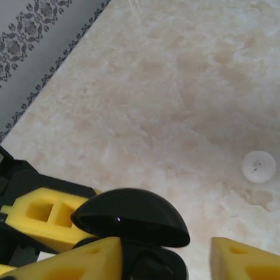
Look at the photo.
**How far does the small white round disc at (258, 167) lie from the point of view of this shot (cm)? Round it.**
~37 cm.

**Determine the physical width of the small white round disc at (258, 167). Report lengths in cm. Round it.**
~5 cm.

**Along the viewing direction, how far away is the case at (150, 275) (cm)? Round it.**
~10 cm.

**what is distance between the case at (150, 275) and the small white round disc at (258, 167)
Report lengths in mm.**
~311 mm.

